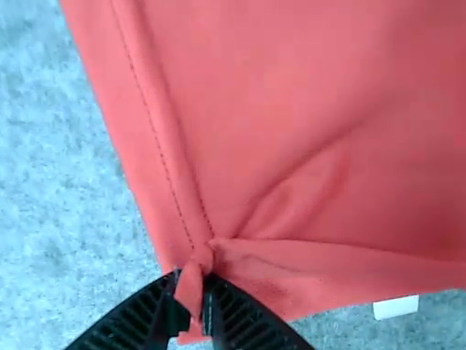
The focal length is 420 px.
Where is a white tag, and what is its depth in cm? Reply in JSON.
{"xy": [395, 309], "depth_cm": 14.8}
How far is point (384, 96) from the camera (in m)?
0.120
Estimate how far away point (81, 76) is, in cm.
12.3
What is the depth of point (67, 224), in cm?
14.0
